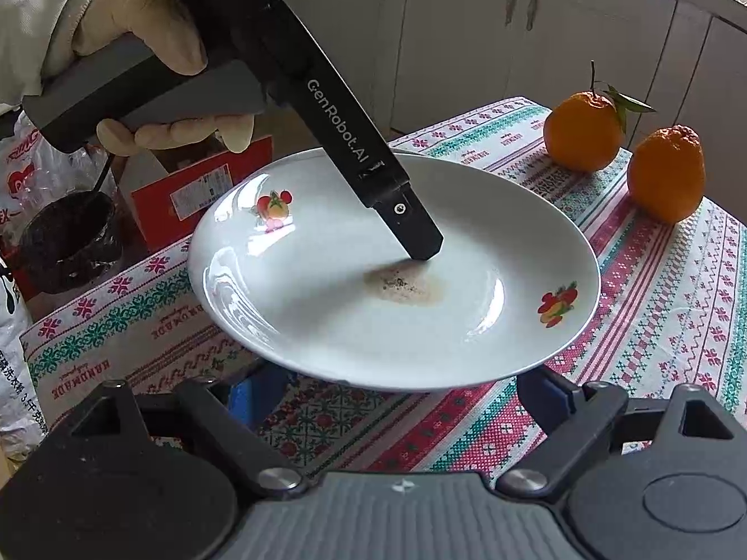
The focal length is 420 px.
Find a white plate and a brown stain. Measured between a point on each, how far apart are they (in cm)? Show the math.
White plate: at (318, 290), depth ~ 17.1 cm
Brown stain: at (406, 282), depth ~ 17.9 cm
Difference in the image plane ~ 3.6 cm
Depth difference = 17.9 - 17.1 = 0.8 cm
Distance = sqrt(difference in the image plane**2 + depth difference**2) = sqrt(3.6**2 + 0.8**2) = 3.7 cm
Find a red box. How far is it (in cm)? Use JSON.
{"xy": [171, 206], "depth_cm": 70.2}
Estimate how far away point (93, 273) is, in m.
0.648
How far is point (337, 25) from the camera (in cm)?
129.9
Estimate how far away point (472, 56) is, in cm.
107.8
